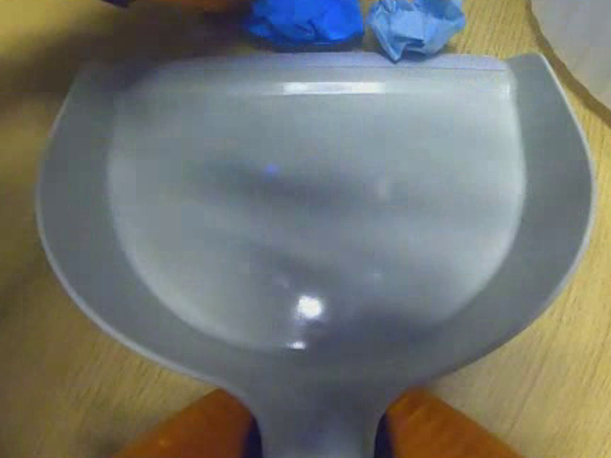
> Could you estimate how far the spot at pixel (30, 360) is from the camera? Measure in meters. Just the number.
0.180
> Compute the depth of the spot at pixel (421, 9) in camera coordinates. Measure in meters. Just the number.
0.179
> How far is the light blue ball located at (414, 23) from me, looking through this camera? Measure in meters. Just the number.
0.175
